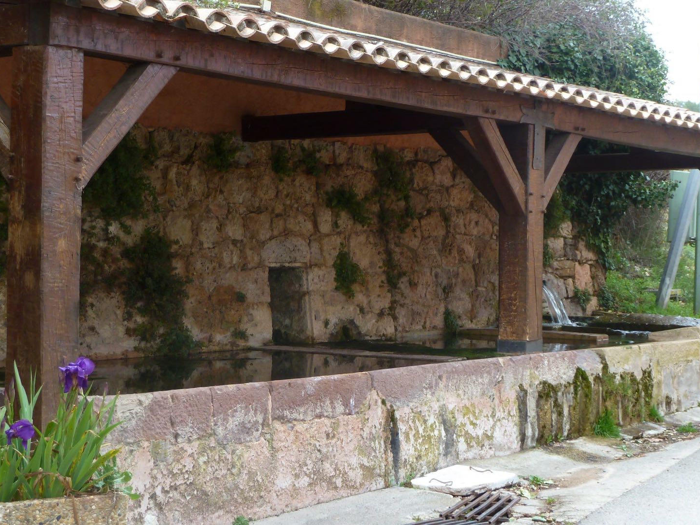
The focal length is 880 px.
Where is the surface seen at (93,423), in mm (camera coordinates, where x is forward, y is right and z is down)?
(3095, -909, 571)

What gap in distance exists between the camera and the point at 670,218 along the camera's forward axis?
43.3 feet

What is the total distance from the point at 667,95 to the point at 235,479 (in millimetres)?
12843

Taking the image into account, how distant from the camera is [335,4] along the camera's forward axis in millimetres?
9100

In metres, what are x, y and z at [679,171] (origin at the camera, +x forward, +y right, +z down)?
(13.59, 5.09, -1.41)

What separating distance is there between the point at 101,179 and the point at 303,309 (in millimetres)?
2463

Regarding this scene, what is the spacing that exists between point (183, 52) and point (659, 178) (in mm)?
12038

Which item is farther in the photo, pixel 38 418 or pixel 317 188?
pixel 317 188

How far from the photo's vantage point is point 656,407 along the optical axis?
765 cm

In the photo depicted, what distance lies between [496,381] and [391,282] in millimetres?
3448

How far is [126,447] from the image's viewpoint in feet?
12.8

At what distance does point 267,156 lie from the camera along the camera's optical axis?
27.1ft

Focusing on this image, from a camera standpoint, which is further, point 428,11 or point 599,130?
point 428,11

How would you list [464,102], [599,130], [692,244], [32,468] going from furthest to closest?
[692,244]
[599,130]
[464,102]
[32,468]

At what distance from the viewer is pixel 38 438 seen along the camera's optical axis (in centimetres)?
363

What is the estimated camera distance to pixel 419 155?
32.4 ft

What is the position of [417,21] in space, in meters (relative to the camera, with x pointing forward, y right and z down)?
(9.92, 0.77, -2.73)

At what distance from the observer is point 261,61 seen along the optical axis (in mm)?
4764

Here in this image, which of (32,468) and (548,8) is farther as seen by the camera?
(548,8)

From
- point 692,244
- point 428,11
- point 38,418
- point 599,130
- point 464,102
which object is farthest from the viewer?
point 692,244

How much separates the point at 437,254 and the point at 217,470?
600 centimetres

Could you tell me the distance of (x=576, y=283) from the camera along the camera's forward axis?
40.1 ft

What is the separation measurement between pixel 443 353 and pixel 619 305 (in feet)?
20.3
